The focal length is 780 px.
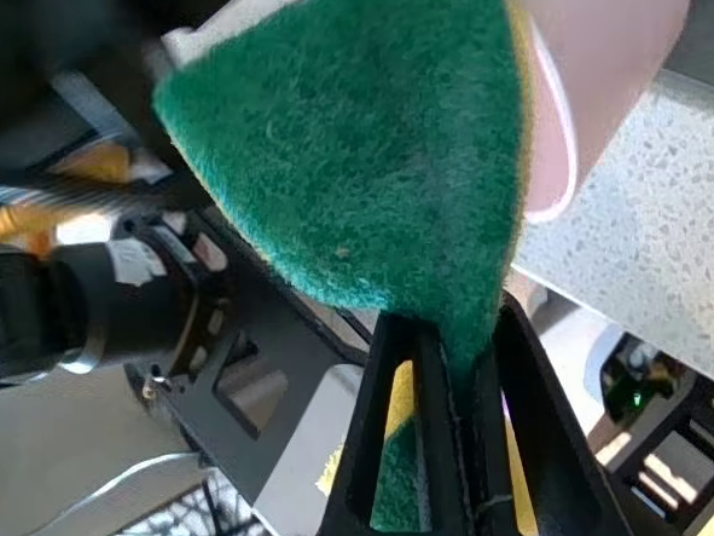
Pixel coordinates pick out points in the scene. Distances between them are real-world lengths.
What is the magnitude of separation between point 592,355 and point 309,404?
706 millimetres

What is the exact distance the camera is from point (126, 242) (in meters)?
0.538

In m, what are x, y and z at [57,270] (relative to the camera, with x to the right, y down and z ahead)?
(-0.187, 0.002, 0.491)

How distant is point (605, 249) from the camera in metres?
0.331

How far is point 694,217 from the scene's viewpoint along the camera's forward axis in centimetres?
30.1

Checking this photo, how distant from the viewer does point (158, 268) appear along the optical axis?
534 millimetres

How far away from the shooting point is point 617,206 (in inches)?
12.69

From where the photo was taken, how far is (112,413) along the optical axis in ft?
6.928

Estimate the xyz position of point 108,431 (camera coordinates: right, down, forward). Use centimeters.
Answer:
(-66.9, 43.8, 207.0)

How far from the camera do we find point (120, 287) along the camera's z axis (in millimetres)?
508

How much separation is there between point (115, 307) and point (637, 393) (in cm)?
79.0

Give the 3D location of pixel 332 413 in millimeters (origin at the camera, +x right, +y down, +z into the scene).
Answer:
(-16, 91, 481)

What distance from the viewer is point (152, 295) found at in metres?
0.522

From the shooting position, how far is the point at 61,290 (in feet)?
1.604
